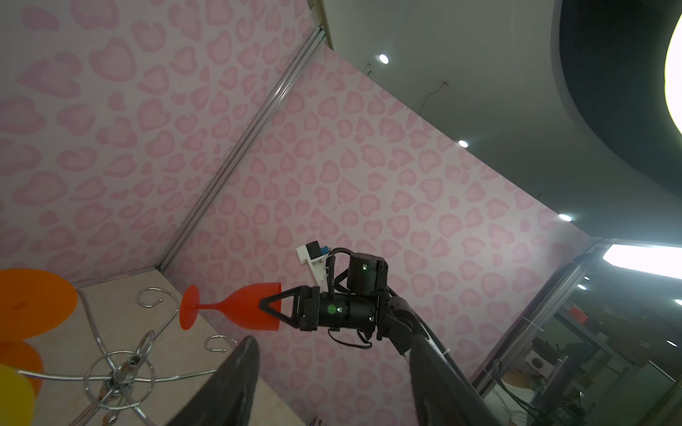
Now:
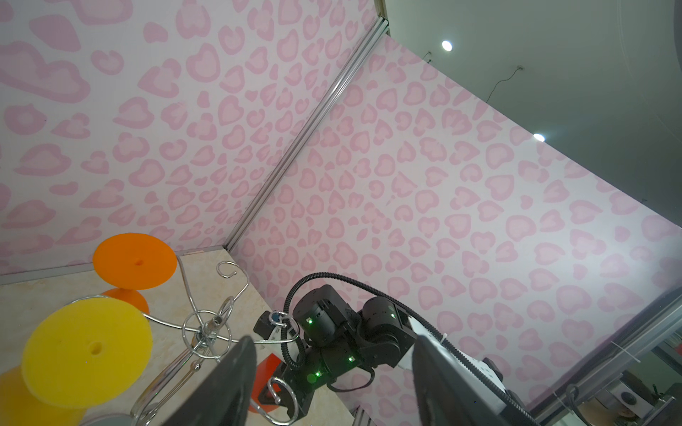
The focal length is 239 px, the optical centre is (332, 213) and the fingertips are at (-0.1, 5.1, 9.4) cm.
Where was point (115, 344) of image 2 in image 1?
out of view
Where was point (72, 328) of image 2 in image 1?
out of view
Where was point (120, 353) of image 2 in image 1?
out of view
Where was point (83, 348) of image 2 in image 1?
out of view
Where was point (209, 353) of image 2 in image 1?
[124, 402]
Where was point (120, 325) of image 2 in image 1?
out of view
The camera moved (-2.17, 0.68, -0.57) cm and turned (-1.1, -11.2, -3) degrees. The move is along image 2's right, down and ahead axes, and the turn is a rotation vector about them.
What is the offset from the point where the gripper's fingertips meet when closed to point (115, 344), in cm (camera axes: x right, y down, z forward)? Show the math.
Same point in image 1: out of view, so can't triangulate
Depth ≈ 19.4 cm
Right of the camera ≈ -17.6 cm
Down from the camera ≈ 10.0 cm
From the fingertips = (right, down, depth) - fingertips = (-17.6, 10.0, 19.4) - (-0.1, 5.1, 9.4) = (-17.5, 4.9, 10.0) cm
Would closing now pinch that exact spot? no
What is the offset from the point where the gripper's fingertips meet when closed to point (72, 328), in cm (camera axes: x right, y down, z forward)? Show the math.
Same point in image 1: out of view, so can't triangulate
Depth ≈ 18.0 cm
Right of the camera ≈ -19.6 cm
Down from the camera ≈ 8.1 cm
From the fingertips = (right, down, depth) - fingertips = (-19.6, 8.1, 18.0) - (-0.1, 5.1, 9.4) = (-19.5, 3.0, 8.6) cm
Would closing now pinch that exact spot? no
